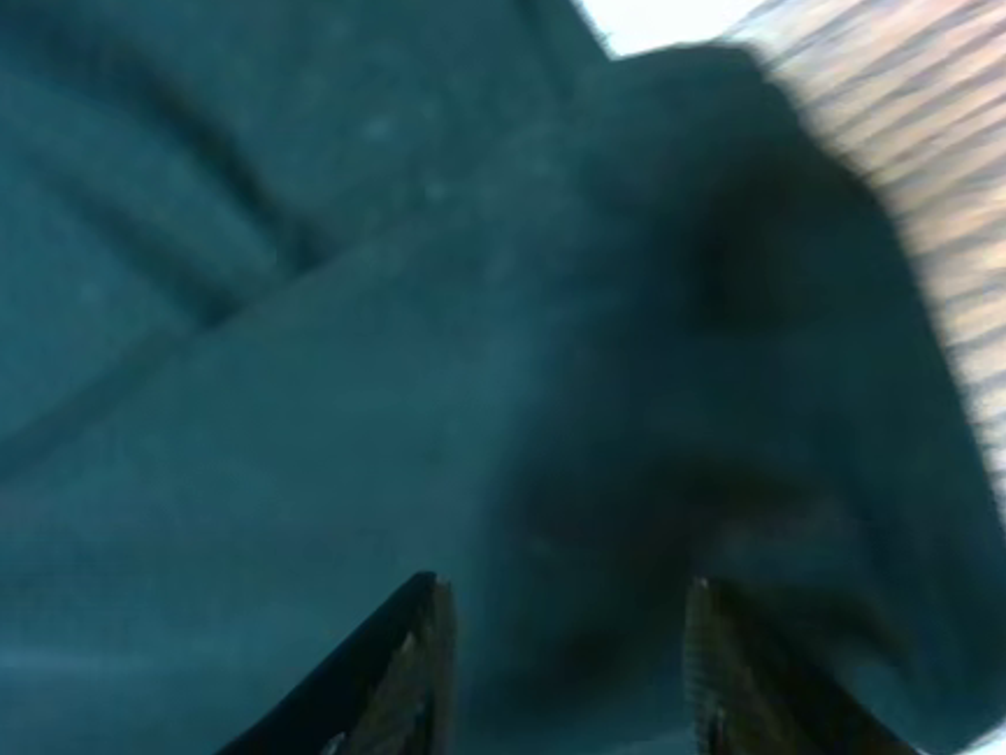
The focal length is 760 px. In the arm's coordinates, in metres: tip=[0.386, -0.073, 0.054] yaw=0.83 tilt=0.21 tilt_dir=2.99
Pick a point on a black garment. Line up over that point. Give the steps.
Black garment: pixel (354, 291)
Going straight down, the gripper lands at: (605, 426)
Offset right in the picture: about -0.053 m
Offset up in the picture: about 0.028 m
Picture right, in the arm's axes = (cos(yaw), sin(yaw)) = (cos(0.83), sin(0.83)) = (0.675, 0.738)
Picture up, in the arm's axes = (-sin(yaw), cos(yaw)) = (-0.738, 0.675)
Move = offset right * picture right + offset up * picture up = -0.053 * (0.675, 0.738) + 0.028 * (-0.738, 0.675) = (-0.056, -0.020) m
Target = tip + move = (0.386, -0.073) + (-0.056, -0.020) = (0.330, -0.093) m
Length of the move = sqrt((-0.056)^2 + (-0.020)^2) = 0.059 m
Lined up before moving (within 0.02 m)? 0.059 >= 0.02, so no
